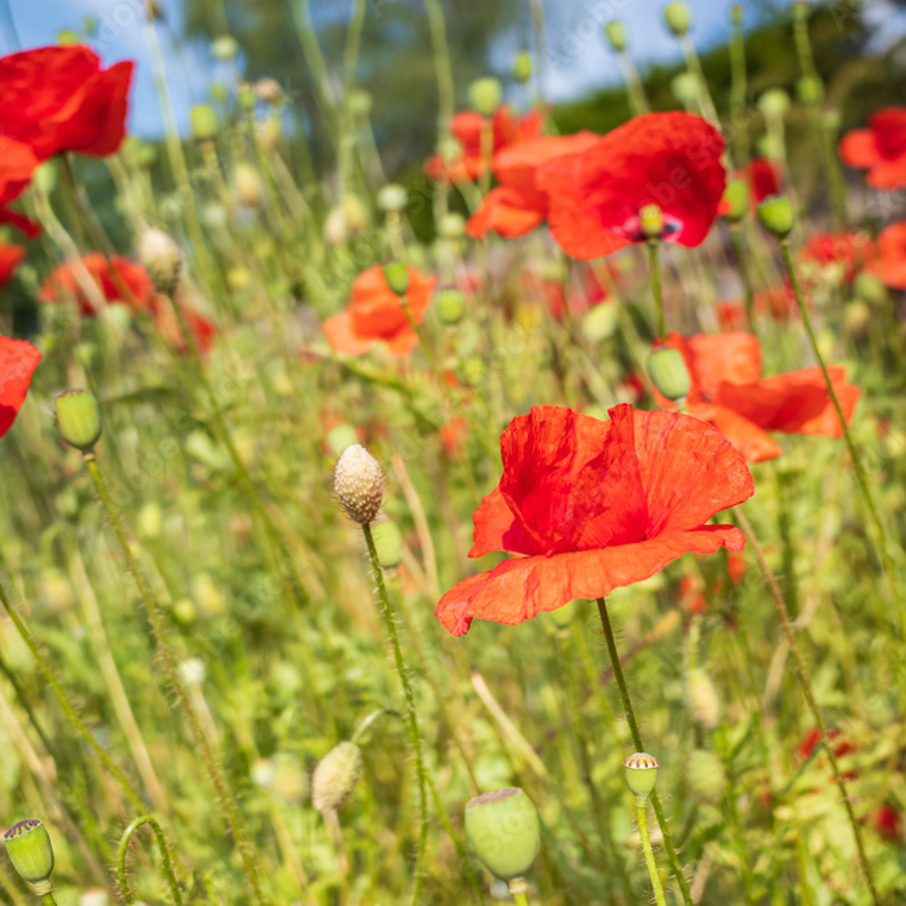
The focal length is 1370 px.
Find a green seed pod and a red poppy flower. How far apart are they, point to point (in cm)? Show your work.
Green seed pod: pixel (504, 832), depth ≈ 24.4 cm
Red poppy flower: pixel (593, 508), depth ≈ 26.2 cm
Difference in the image plane ≈ 6.0 cm
Depth difference = 26.2 − 24.4 = 1.8 cm
Total distance = √(difference in the image plane² + depth difference²) = √(6.0² + 1.8²) = 6.3 cm
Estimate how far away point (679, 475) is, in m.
0.262
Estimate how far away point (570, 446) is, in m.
0.263
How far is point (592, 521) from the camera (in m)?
0.259
